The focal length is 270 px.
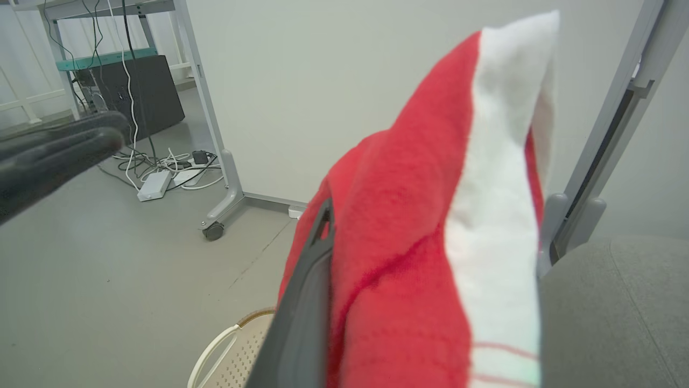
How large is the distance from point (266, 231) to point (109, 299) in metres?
0.455

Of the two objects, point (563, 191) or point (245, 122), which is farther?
point (245, 122)

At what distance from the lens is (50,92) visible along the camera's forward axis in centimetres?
152.4

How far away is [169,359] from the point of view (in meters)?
0.554

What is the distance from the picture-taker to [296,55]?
64.0 cm

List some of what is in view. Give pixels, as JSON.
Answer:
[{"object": "fabric", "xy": [420, 243]}]

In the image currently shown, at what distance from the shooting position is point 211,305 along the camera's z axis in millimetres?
664

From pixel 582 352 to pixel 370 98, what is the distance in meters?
0.581

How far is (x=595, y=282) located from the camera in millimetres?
321

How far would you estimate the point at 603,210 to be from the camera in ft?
1.934

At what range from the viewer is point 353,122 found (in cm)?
68.3

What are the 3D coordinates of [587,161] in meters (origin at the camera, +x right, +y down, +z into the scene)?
(0.535, -0.066, 0.551)

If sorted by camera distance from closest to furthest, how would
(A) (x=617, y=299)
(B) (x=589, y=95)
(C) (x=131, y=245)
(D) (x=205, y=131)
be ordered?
(A) (x=617, y=299)
(B) (x=589, y=95)
(C) (x=131, y=245)
(D) (x=205, y=131)

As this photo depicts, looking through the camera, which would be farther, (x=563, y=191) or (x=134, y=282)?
(x=134, y=282)

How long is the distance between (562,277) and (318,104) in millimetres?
615

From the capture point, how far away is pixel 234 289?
704 millimetres

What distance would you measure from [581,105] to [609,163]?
0.152 m

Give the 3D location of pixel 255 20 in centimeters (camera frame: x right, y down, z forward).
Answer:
(-20.9, -41.4, 62.6)
